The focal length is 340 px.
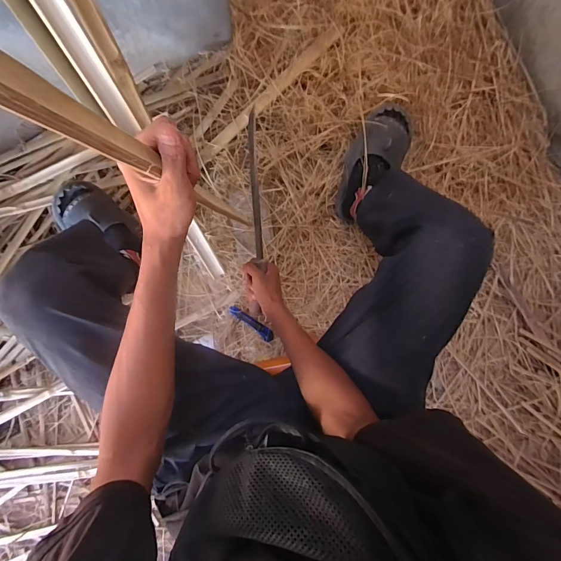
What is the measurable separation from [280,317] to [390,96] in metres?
0.60

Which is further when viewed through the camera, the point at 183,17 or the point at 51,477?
the point at 51,477

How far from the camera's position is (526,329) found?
94.3cm

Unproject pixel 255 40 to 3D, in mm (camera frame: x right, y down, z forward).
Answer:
(-66, -636, 907)

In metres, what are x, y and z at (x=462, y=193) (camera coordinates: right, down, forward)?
(0.485, -0.233, 0.912)

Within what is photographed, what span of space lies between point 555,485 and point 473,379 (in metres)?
0.38

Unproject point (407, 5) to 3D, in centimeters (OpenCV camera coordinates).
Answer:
(32.6, -70.6, 87.5)

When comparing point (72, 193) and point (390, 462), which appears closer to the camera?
point (390, 462)

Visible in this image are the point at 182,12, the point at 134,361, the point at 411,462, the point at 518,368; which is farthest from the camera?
the point at 518,368

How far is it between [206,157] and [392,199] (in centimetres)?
50.2

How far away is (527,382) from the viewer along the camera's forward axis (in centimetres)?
94.9

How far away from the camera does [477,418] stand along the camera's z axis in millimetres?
933

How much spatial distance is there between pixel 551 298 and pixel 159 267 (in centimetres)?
108.2

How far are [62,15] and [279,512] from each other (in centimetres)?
63.6

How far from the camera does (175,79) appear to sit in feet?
2.93

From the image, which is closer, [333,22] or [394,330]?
[394,330]

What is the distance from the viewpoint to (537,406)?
0.94 metres

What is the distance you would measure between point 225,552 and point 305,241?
27.93 inches

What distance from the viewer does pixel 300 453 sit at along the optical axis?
290 mm

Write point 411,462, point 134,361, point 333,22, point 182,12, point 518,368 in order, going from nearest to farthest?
point 411,462
point 134,361
point 182,12
point 333,22
point 518,368

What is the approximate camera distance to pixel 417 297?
440 millimetres

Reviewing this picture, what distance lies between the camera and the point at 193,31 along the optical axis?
0.81 metres
